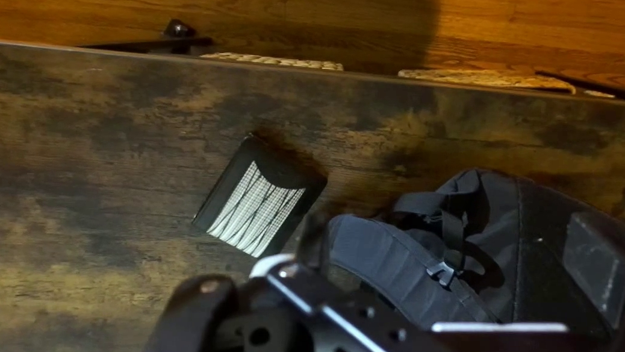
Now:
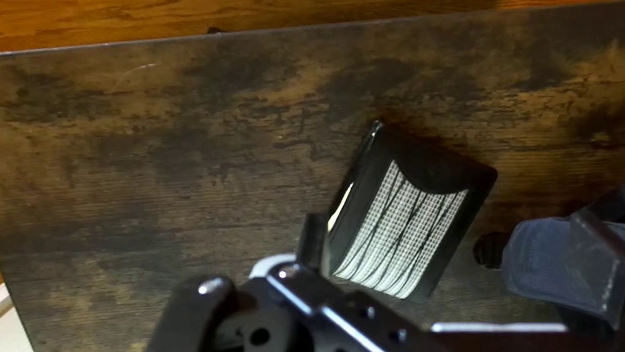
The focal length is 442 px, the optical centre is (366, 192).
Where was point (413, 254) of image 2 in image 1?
[264, 226]
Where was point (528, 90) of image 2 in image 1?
[355, 130]
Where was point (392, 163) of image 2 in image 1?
[252, 162]
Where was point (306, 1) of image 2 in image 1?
[263, 13]
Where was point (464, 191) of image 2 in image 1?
[303, 189]
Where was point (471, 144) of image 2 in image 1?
[315, 159]
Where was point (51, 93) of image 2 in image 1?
[23, 75]
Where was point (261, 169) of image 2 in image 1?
[168, 152]
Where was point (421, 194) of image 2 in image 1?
[271, 186]
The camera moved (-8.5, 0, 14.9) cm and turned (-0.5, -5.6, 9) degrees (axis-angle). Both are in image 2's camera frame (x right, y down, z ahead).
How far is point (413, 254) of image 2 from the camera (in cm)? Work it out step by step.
In image 1: (264, 226)
Lens distortion: small
Corrected for the turn = (264, 226) rotated by (0.5, 5.6, -9) degrees = (315, 234)
Disparity in x = 315 - 413 = -98 px
Pixels from centre = 315 - 366 = -51 px
Depth = (focal length * move right - pixels from centre * move ahead) / disparity = (442 * (-8.5) - (-51) * 14.9) / (-98) = (-3757 - (-759.9)) / (-98) = -2997.1 / (-98) = 30.6 cm
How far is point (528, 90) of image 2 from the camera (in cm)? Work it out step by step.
In image 1: (355, 130)
Lens distortion: small
Corrected for the turn = (355, 130) rotated by (0.5, 5.6, -9) degrees = (388, 125)
Disparity in x = 388 - 528 = -140 px
Pixels from centre = 388 - 366 = 22 px
Depth = (focal length * move right - pixels from centre * move ahead) / disparity = (442 * (-8.5) - 22 * 14.9) / (-140) = (-3757 - 327.8) / (-140) = -4084.8 / (-140) = 29.2 cm
